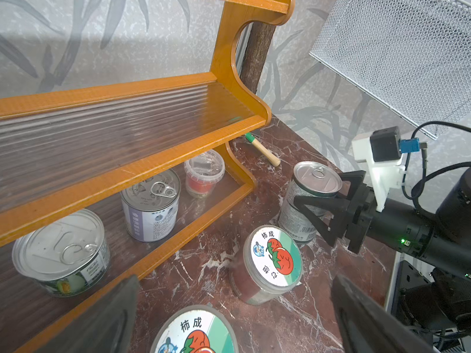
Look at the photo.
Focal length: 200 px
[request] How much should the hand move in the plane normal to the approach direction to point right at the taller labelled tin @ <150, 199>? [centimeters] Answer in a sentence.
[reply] It's 10.4 centimetres to the left and 5.0 centimetres down in the gripper's frame.
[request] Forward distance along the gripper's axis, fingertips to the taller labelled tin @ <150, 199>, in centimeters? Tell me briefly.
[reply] Approx. 14.9 centimetres.
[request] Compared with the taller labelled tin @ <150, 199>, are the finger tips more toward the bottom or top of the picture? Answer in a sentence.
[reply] The finger tips are closer to the bottom edge than the taller labelled tin @ <150, 199>.
